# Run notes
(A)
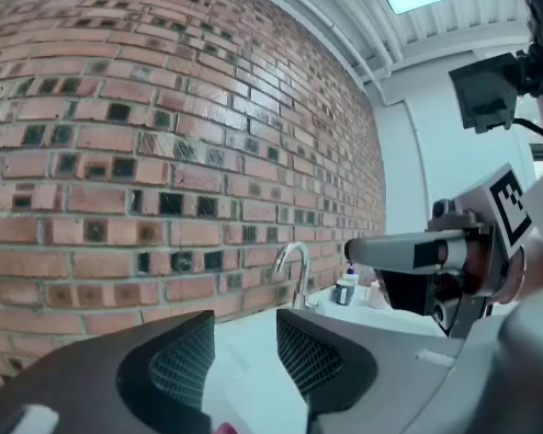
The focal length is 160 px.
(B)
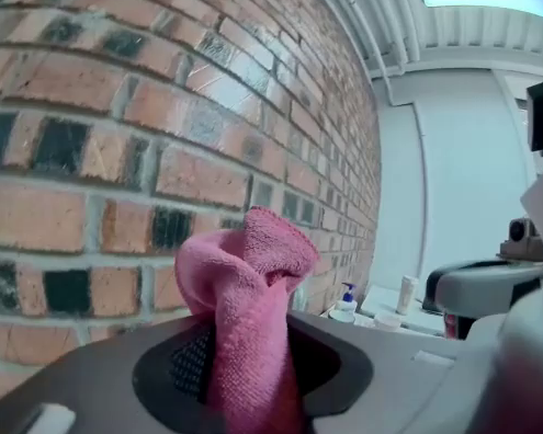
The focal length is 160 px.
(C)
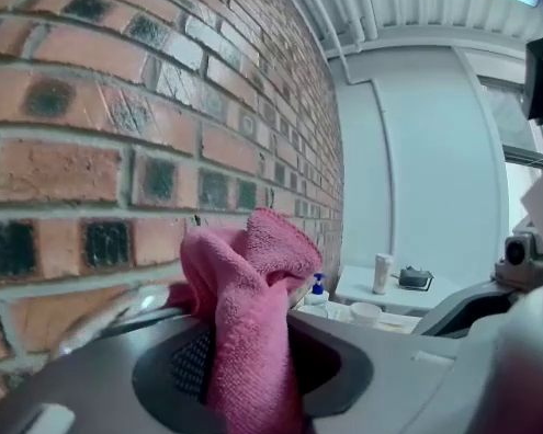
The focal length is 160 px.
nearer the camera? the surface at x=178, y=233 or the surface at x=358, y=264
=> In the depth comparison of the surface at x=178, y=233 and the surface at x=358, y=264, the closer one is the surface at x=178, y=233.
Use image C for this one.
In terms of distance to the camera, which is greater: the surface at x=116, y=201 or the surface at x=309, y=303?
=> Between the surface at x=116, y=201 and the surface at x=309, y=303, the one lying at greater depth is the surface at x=309, y=303.
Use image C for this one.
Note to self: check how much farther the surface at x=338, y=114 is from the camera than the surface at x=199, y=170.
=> The distance from the camera to the surface at x=338, y=114 exceeds that to the surface at x=199, y=170 by 109.7 centimeters.
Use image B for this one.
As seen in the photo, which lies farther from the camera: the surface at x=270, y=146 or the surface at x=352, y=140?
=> As for the surface at x=270, y=146 and the surface at x=352, y=140, the farther away is the surface at x=352, y=140.
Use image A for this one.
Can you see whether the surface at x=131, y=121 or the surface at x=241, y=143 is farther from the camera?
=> Comparing the surface at x=241, y=143 and the surface at x=131, y=121, the more distant object is the surface at x=241, y=143.
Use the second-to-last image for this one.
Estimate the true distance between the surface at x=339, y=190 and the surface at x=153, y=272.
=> A string stretched from the surface at x=339, y=190 to the surface at x=153, y=272 would measure 50.5 centimeters.
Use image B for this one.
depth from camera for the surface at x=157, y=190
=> The depth of the surface at x=157, y=190 is 13.5 centimeters.
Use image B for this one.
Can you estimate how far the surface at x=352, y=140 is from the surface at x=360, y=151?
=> The surface at x=352, y=140 lies at a distance from the surface at x=360, y=151 of about 12.7 centimeters.
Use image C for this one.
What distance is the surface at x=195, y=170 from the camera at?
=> Along the camera's viewing axis, the surface at x=195, y=170 is 17.4 centimeters out.
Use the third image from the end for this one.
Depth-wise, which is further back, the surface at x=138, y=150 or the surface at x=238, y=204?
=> Given the surface at x=138, y=150 and the surface at x=238, y=204, the farther one from the lens is the surface at x=238, y=204.
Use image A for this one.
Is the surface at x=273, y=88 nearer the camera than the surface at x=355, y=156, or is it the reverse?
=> Comparing how far the surface at x=273, y=88 and the surface at x=355, y=156 are from the camera, the nearer is the surface at x=273, y=88.
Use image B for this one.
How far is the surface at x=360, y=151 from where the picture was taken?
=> The distance from the camera to the surface at x=360, y=151 is 69.6 centimeters.
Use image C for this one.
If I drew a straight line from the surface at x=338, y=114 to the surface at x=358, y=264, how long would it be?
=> Between the surface at x=338, y=114 and the surface at x=358, y=264, the distance is 122.1 centimeters.
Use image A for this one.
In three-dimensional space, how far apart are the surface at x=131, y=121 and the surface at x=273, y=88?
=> The distance from the surface at x=131, y=121 to the surface at x=273, y=88 is 47.3 centimeters.
